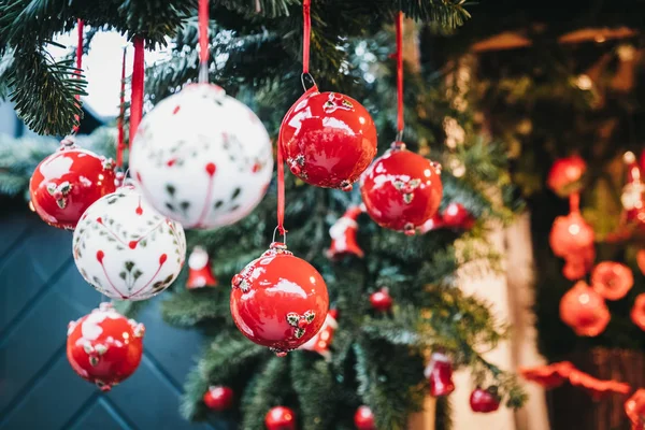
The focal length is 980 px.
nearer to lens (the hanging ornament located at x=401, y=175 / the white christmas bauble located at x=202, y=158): the white christmas bauble
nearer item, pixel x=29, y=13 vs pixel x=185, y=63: pixel x=29, y=13
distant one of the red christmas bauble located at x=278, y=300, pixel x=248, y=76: pixel x=248, y=76
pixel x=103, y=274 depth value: 81.6 cm
